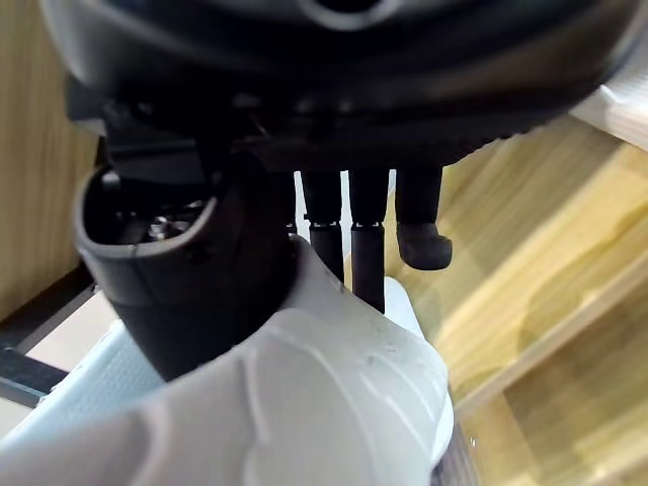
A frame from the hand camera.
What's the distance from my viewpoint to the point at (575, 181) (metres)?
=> 0.228 metres or so.
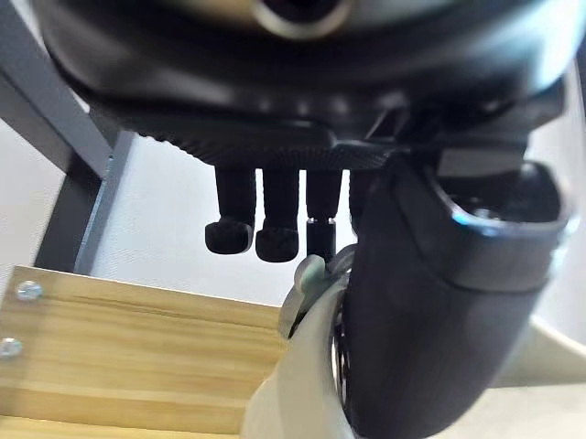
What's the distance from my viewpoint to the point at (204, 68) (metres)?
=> 0.043 metres or so.
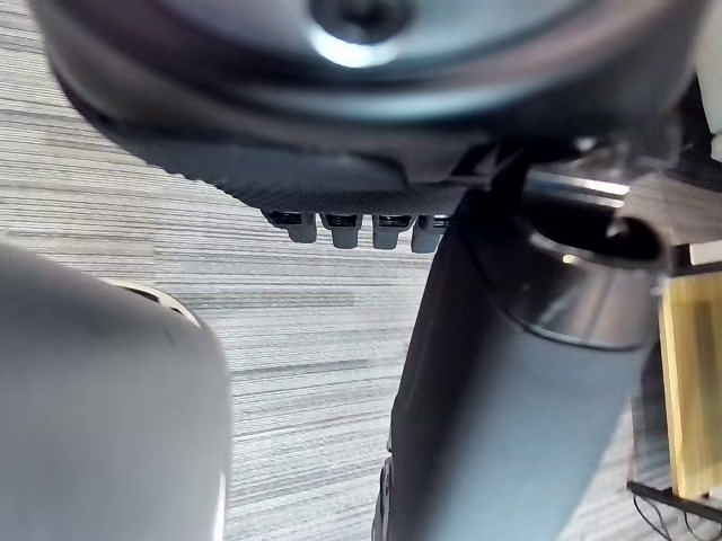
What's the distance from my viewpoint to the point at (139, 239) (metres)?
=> 0.473 metres or so.
